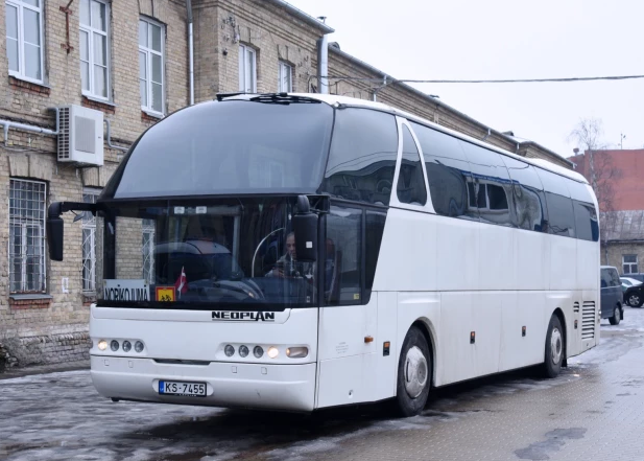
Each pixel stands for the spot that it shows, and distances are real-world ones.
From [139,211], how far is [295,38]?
1789 cm

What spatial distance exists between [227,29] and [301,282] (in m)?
15.2

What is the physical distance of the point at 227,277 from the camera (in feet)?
29.3

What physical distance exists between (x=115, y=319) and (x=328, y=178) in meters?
2.39

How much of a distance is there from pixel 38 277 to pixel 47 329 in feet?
3.12

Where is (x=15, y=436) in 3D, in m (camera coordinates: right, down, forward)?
(-2.88, 1.93, 9.36)

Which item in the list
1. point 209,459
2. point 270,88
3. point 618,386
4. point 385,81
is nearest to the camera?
point 209,459

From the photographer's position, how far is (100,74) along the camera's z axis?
19760mm

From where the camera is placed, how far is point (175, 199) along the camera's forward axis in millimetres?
9184

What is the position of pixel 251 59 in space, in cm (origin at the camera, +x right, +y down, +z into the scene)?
(-176, -424, 2467)

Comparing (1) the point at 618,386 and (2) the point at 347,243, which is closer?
(2) the point at 347,243

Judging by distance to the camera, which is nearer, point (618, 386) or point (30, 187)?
point (618, 386)

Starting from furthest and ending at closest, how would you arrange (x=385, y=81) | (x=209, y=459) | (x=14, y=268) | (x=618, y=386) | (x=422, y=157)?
(x=385, y=81) → (x=14, y=268) → (x=618, y=386) → (x=422, y=157) → (x=209, y=459)

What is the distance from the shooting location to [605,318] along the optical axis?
106 ft

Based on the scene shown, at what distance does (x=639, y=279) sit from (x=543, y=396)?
45.9m

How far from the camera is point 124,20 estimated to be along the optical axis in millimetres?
20272

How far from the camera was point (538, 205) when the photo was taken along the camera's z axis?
15354mm

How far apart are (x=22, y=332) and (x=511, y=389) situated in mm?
8394

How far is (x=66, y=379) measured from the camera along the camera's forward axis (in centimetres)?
1460

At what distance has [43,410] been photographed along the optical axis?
11196 mm

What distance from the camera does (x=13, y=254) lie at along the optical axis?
1718 cm

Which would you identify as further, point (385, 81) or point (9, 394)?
point (385, 81)

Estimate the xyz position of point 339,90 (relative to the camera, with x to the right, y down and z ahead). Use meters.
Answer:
(0.55, -4.35, 30.94)
